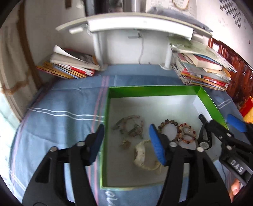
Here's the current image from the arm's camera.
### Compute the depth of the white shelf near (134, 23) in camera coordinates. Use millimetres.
about 156 millimetres

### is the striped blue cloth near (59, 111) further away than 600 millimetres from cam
no

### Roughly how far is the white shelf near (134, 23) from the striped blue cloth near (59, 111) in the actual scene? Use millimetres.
about 321 millimetres

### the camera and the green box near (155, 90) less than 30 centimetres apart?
yes

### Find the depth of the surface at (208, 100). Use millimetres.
about 202 millimetres

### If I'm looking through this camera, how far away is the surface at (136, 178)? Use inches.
about 5.7 inches

